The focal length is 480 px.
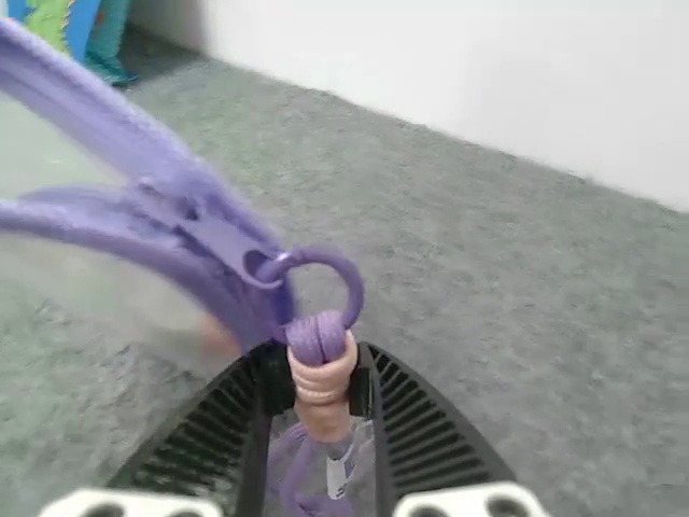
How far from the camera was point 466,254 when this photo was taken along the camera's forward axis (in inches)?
13.69

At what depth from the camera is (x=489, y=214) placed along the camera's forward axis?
1.239 ft

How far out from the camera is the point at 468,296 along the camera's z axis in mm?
322

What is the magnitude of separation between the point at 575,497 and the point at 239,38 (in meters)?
0.53

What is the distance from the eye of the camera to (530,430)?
262 mm

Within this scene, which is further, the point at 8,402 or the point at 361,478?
the point at 8,402

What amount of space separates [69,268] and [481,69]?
14.22 inches

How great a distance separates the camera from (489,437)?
258 millimetres

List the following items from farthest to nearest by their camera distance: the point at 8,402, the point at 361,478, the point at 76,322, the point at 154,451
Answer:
the point at 76,322 > the point at 8,402 > the point at 361,478 > the point at 154,451

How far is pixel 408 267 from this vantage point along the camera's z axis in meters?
0.34

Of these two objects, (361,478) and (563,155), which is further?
(563,155)

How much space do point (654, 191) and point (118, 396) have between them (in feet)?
1.42

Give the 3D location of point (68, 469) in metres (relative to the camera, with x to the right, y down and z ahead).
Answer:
(-0.138, 0.101, 0.235)

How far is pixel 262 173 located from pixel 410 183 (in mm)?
122

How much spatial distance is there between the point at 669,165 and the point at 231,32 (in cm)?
45.5

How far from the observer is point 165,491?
0.246 ft

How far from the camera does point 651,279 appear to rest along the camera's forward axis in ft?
1.12

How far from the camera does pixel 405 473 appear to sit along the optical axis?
0.274 feet

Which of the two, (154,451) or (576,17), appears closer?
(154,451)

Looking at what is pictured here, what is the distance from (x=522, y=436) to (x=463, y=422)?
0.19 meters

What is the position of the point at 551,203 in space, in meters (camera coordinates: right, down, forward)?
(0.159, -0.045, 0.393)

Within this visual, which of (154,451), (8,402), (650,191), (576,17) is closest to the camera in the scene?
(154,451)

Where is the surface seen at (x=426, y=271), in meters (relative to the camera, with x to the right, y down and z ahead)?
(0.050, 0.009, 0.334)
